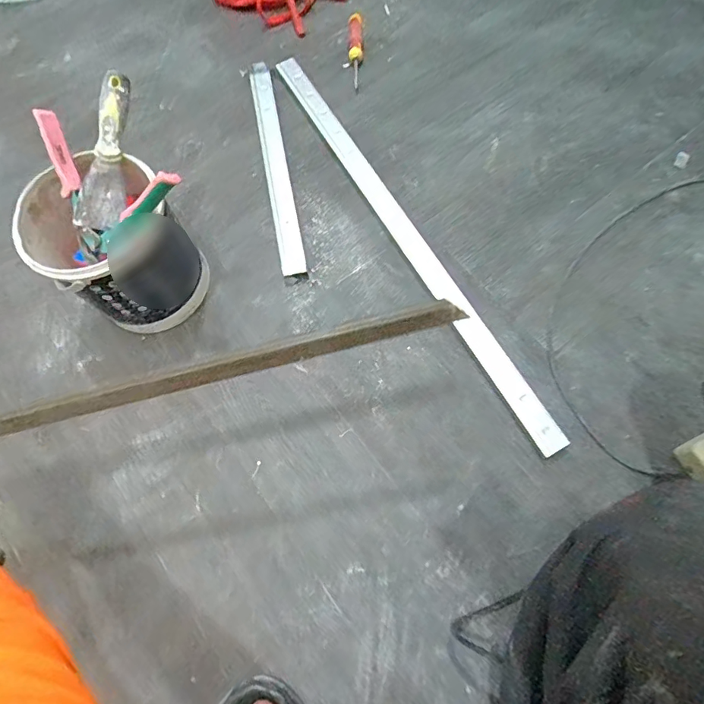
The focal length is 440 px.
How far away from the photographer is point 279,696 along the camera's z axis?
510 mm

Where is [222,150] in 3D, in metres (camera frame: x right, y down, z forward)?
(-0.236, -0.367, 0.803)

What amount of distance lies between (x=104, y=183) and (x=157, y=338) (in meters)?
0.230

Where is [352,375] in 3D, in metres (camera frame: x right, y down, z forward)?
(0.000, 0.035, 0.659)

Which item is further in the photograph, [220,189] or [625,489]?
[220,189]

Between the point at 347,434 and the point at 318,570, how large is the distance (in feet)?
0.595

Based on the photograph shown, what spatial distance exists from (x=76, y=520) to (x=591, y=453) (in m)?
0.711

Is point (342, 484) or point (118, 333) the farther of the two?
point (118, 333)

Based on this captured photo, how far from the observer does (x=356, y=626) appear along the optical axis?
0.552 m

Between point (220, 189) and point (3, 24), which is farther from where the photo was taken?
point (3, 24)

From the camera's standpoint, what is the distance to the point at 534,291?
70.1 cm

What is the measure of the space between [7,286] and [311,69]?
2.215 feet

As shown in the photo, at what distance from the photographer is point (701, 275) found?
0.696 metres

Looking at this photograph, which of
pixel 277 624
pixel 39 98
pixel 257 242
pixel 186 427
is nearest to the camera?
pixel 277 624

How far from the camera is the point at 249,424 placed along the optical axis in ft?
2.093

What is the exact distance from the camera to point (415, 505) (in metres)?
0.598

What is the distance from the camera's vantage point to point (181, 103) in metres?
0.854

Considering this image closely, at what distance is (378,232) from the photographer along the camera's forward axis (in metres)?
0.727

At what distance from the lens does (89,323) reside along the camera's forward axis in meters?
0.698

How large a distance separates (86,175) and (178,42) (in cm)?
54.6

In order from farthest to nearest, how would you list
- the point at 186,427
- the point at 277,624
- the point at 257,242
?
the point at 257,242
the point at 186,427
the point at 277,624

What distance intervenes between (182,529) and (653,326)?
74.2 centimetres

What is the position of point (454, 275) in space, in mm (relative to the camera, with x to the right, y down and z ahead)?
(161, -121, 692)
